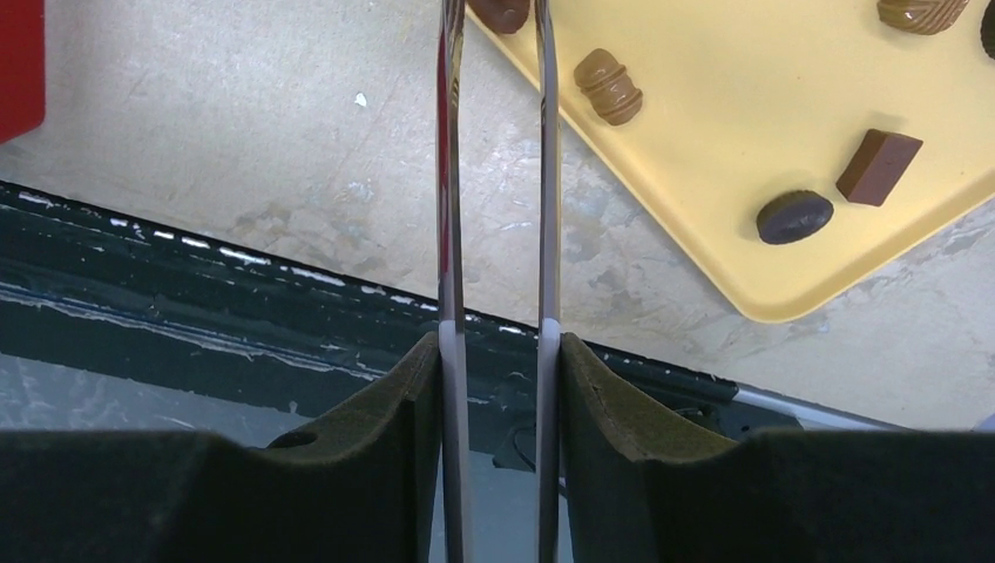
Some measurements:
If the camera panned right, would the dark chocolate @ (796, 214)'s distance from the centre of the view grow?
no

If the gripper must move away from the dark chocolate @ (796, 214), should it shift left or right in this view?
left

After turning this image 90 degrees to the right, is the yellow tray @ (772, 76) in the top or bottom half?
bottom

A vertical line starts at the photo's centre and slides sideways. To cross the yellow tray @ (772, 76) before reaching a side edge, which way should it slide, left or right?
right

